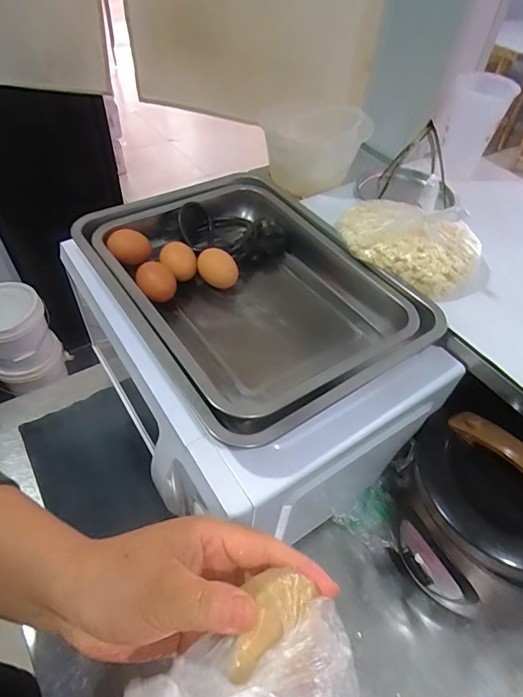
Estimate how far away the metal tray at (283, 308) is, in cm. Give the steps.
Edge pixels: (138, 200), (298, 426)
Real span ≈ 33.6 cm
Apparent span = √((298 - 138)² + (426 - 200)²) = 277 px
Focal length ≈ 430 px
Depth = focal length · real span / apparent span = 430 · 33.6 / 277 = 52.2 cm
